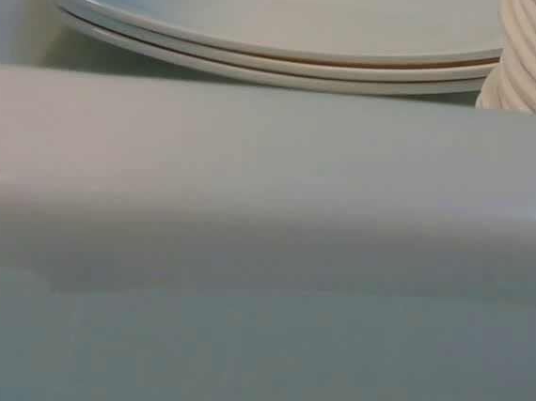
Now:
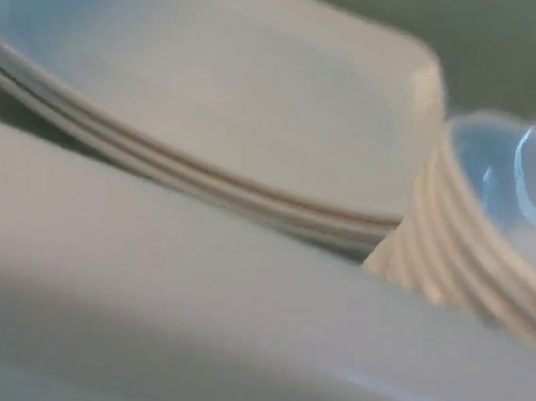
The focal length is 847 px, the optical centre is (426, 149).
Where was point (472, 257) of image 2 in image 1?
out of view
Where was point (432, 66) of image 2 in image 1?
out of view
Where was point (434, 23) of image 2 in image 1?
out of view
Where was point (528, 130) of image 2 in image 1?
out of view
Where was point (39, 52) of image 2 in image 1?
out of view
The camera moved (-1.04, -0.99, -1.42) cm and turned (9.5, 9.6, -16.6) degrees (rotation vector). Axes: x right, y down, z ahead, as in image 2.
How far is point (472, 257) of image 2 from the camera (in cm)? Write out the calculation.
Match in image 1: out of view, so can't triangulate
Estimated depth ≈ 22.8 cm
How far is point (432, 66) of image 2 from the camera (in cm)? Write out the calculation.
Match in image 1: out of view, so can't triangulate
Estimated depth ≈ 57.7 cm
